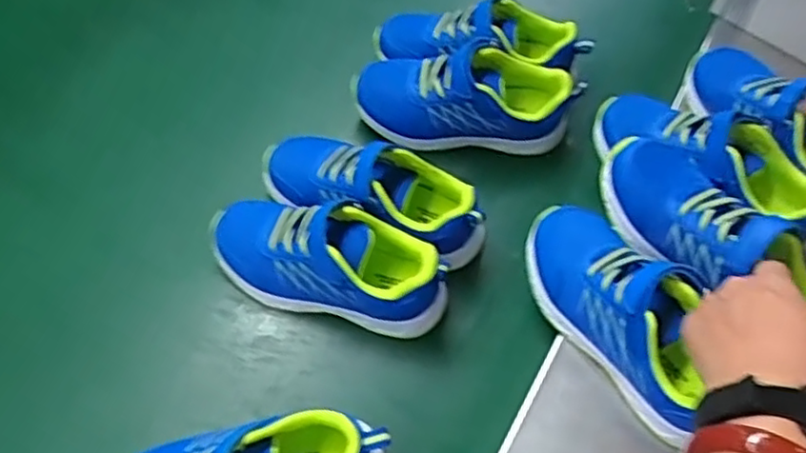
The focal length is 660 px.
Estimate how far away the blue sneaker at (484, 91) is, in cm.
63.0
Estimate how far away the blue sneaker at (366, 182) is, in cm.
57.2
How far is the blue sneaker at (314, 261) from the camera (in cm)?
53.9
